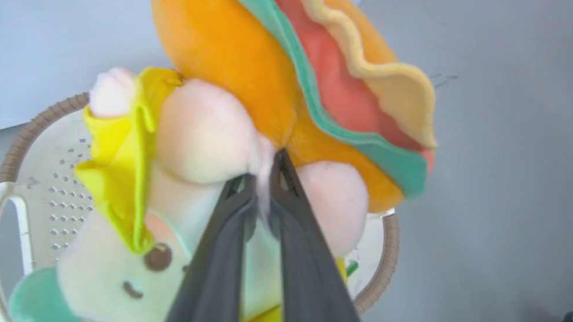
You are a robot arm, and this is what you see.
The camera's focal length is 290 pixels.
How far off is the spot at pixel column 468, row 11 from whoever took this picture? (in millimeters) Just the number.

555

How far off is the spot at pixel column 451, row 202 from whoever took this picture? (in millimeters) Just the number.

440

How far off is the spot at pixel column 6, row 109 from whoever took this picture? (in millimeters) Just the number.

284

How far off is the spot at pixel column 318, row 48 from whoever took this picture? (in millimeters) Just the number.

86

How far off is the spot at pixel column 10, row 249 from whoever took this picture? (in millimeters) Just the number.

316

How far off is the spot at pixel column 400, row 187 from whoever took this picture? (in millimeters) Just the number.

117

